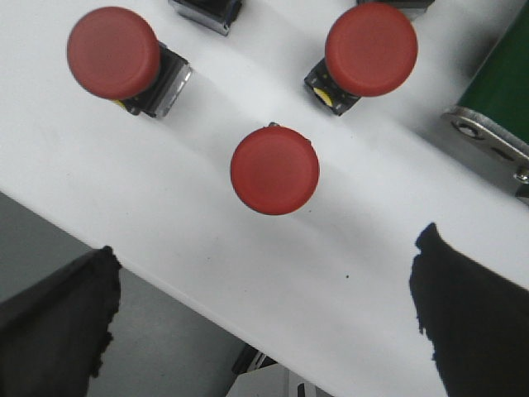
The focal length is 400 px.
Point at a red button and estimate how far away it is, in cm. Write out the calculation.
Location: (112, 51)
Endpoints: (67, 52), (159, 52)
Size in the image = 159 − 67 = 92 px
Real size ≈ 3.7 cm
Distance from the camera = focal length × real size ÷ size in the image = 400 × 3.7 ÷ 92 = 16.1 cm
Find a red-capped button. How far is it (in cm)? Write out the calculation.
Location: (274, 161)
Endpoints: (274, 126), (274, 214)
Size in the image = 214 − 126 = 88 px
Real size ≈ 3.7 cm
Distance from the camera = focal length × real size ÷ size in the image = 400 × 3.7 ÷ 88 = 16.8 cm
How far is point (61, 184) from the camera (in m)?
0.24
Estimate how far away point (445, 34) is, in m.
0.24
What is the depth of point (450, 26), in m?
0.24
